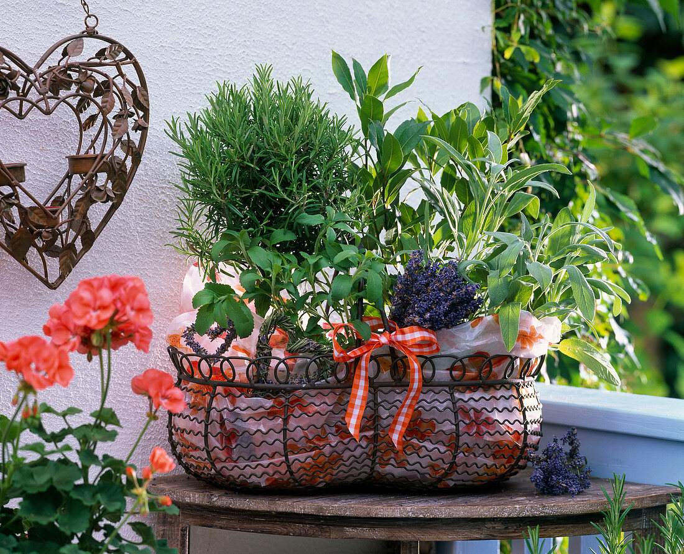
(1) What is the true length of the wire basket at pixel (319, 439), not its size in pixels, in cm? Just the number.
Solution: 42.0
(2) How wide is the orange gingham ribbon bow at pixel (360, 388), so I know how far to open the claw, in cm? Just the number.
Solution: 13.5
(3) The wire basket at pixel (319, 439) — depth, in cm? Just the number.
Solution: 102.3
(4) How far is the orange gingham ribbon bow at pixel (360, 388) from me, looking through this camera, in cm? Just the number.
Solution: 102.0
(5) what is distance between the orange gingham ribbon bow at pixel (360, 388) and the potted herb arrangement at pixel (369, 288)
Answer in cm. Just the number.
Solution: 11.1
(6) The potted herb arrangement at pixel (369, 288) less wide than 30 cm?
Solution: No.
